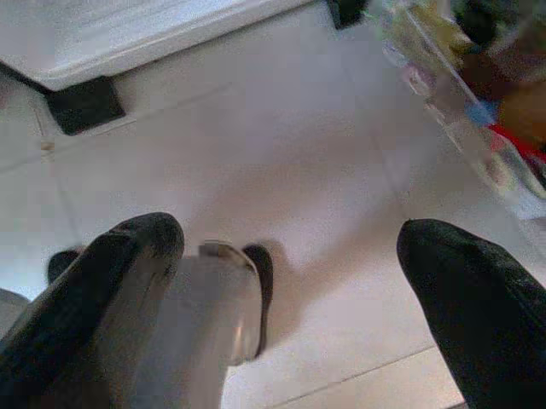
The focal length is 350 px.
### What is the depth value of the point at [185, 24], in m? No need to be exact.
Roughly 0.54 m.

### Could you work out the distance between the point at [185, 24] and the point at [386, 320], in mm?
About 585 mm.

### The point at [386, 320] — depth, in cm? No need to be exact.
Roughly 59 cm from the viewpoint.

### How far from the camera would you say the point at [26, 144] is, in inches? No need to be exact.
Depth: 25 in.

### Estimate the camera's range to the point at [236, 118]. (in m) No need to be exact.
Around 0.62 m.

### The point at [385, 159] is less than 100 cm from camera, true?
yes

